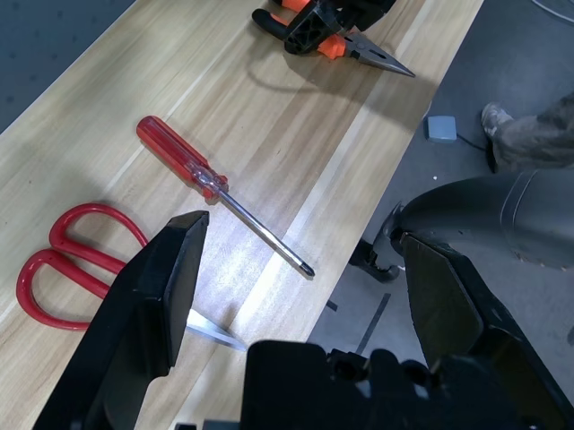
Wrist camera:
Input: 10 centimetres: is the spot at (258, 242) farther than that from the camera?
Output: yep
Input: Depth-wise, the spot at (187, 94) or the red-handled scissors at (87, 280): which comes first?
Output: Closer: the red-handled scissors at (87, 280)
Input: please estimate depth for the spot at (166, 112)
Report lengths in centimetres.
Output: The spot at (166, 112) sits about 30.3 centimetres away.
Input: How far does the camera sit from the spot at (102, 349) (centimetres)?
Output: That's 6.6 centimetres.
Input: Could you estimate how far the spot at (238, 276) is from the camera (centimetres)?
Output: About 26.4 centimetres.
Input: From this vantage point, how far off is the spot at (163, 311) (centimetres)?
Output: I'd estimate 8.0 centimetres.
